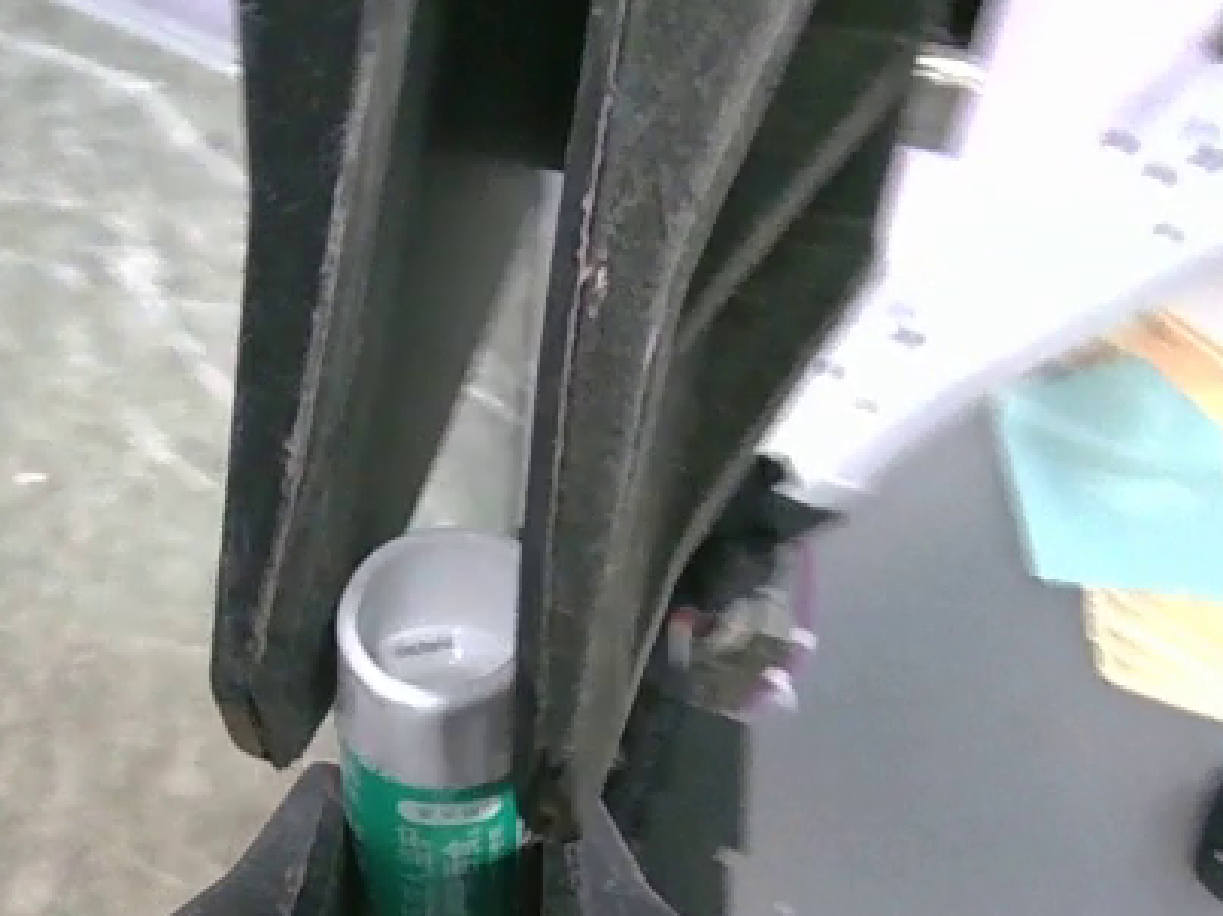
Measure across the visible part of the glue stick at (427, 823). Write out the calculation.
Real size ~ 1.5 cm
Edges: (350, 828), (520, 819)
Size in the image = sqrt((520 - 350)**2 + (828 - 819)**2) = 170 px
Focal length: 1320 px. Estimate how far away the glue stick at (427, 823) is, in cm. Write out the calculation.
Depth = focal length * real size / size in the image = 1320 * 1.5 / 170 = 11.6 cm
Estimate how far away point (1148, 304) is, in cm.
42.6
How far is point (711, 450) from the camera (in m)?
0.13
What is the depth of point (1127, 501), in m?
0.84
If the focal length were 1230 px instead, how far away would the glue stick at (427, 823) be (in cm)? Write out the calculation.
Depth = focal length * real size / size in the image = 1230 * 1.5 / 170 = 10.9 cm
